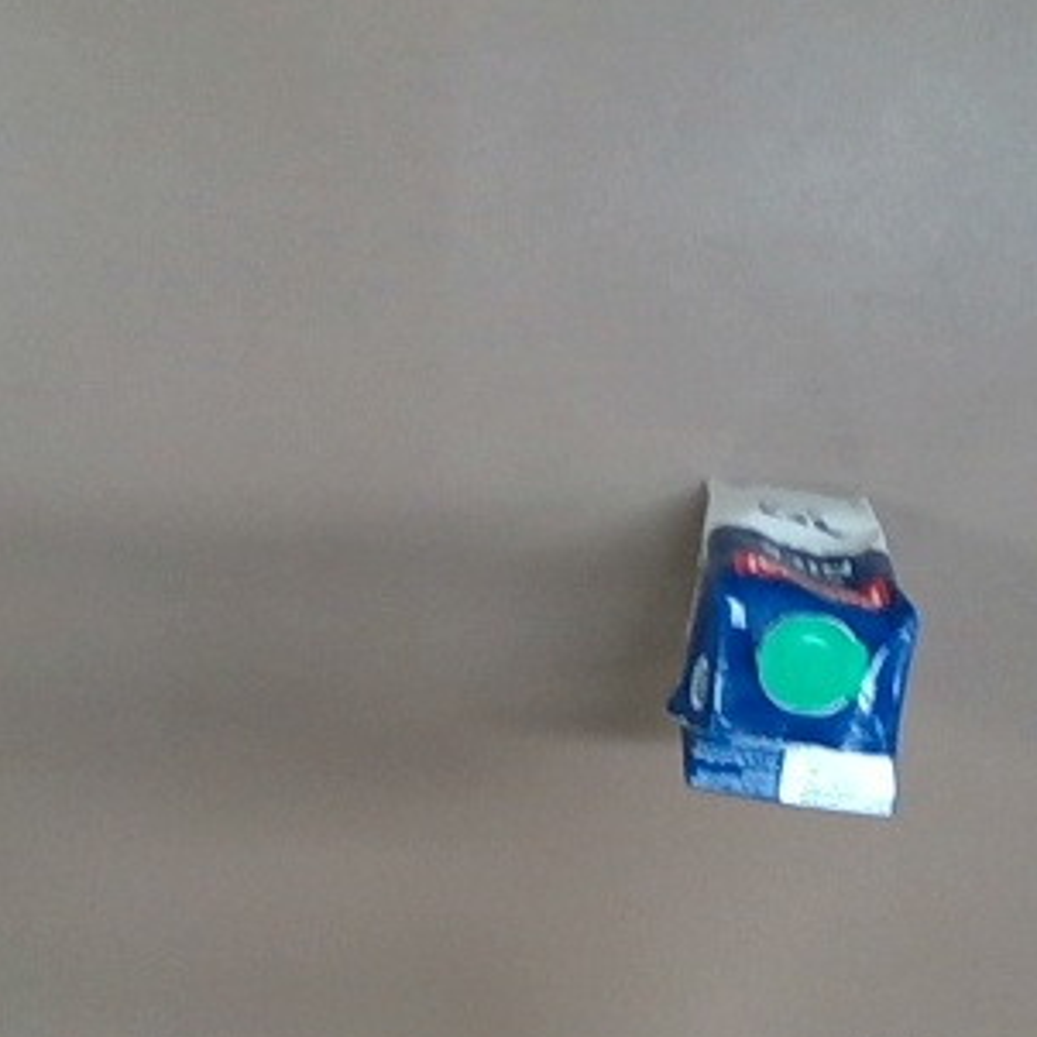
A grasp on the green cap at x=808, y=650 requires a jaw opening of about four centimetres.
